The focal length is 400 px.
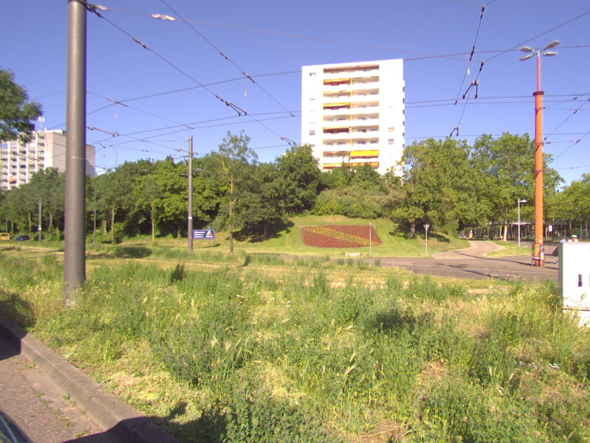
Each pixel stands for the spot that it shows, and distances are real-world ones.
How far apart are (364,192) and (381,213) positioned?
215 inches

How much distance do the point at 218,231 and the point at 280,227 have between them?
358 inches

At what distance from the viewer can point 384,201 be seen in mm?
53155

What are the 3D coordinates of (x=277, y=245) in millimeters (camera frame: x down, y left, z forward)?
(2606, 1881, 45712)

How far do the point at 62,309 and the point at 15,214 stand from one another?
73.1 m

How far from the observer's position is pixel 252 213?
4340 centimetres

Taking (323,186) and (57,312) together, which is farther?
(323,186)

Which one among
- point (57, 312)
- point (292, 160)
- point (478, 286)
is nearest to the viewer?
point (57, 312)

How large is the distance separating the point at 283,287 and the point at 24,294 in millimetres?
5594

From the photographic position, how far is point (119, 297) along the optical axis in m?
7.55

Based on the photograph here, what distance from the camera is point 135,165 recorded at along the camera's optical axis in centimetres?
6579

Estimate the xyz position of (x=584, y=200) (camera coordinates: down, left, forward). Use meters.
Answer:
(-3.32, -47.04, 61.93)

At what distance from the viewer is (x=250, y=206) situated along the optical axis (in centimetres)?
4351

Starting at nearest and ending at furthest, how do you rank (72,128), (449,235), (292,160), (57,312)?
(57,312) < (72,128) < (292,160) < (449,235)

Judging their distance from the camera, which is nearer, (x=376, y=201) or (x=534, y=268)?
(x=534, y=268)

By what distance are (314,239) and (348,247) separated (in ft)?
16.2

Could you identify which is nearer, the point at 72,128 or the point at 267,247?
the point at 72,128

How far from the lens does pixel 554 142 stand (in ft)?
73.1

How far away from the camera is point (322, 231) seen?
49.0m

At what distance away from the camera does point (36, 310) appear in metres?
6.92

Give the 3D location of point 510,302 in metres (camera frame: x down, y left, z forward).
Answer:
(1.68, -4.64, 8.28)

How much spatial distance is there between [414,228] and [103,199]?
3340 cm

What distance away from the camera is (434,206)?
44604mm
